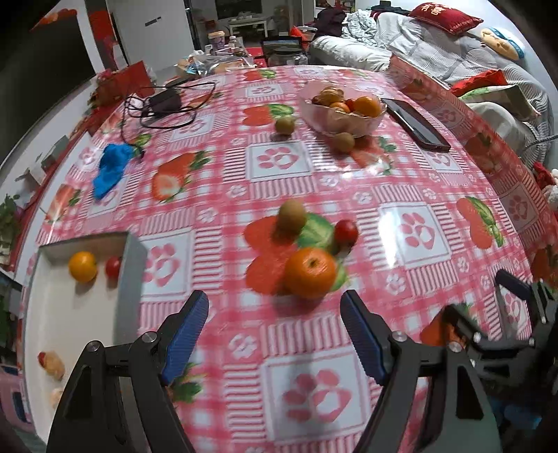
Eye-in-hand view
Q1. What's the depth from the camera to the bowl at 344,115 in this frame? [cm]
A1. 21.6 centimetres

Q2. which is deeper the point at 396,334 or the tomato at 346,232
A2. the tomato at 346,232

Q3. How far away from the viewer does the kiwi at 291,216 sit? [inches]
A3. 6.8 inches

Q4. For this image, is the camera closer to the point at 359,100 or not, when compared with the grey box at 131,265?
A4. no

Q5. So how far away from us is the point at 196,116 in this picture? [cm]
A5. 32.6 centimetres

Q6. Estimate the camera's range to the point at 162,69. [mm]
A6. 2806 millimetres

